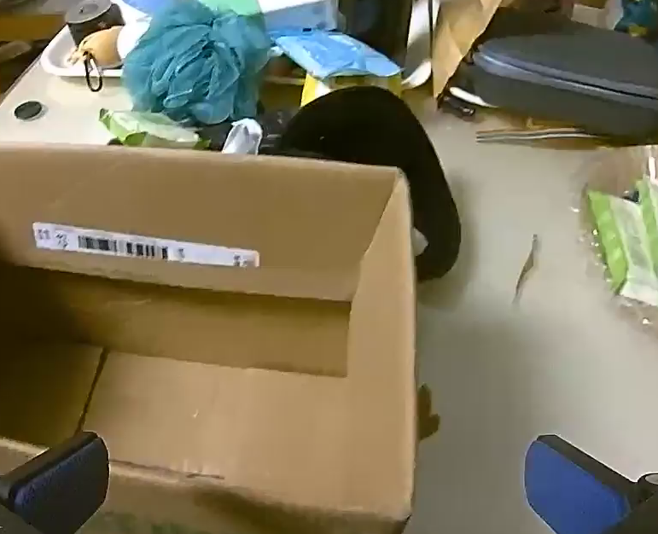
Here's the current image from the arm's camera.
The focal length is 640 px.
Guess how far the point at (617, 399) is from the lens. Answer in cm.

Roughly 40.2 centimetres.

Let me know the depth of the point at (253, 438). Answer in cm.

The point at (253, 438) sits about 36.9 centimetres away.

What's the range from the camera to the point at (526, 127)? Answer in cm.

60.9 centimetres.

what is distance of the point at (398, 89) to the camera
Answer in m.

Somewhere near 0.587 metres.

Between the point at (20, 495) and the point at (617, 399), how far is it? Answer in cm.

40.4 centimetres or so.

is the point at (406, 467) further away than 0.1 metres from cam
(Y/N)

Y

